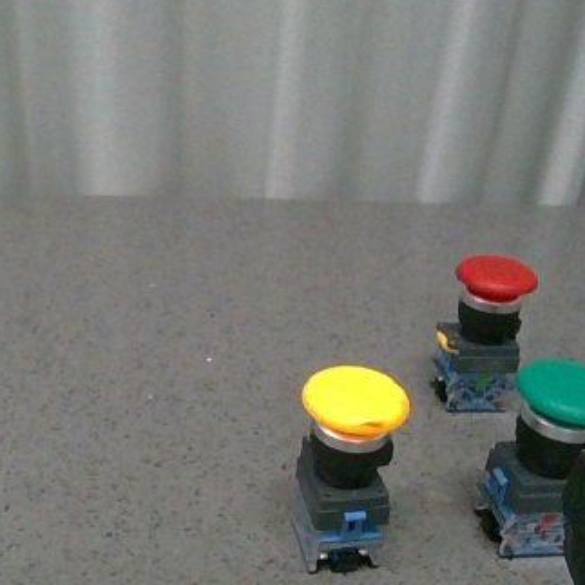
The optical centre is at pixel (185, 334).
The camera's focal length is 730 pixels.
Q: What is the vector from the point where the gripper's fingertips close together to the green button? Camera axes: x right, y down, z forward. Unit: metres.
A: 0.132, 0.001, 0.158
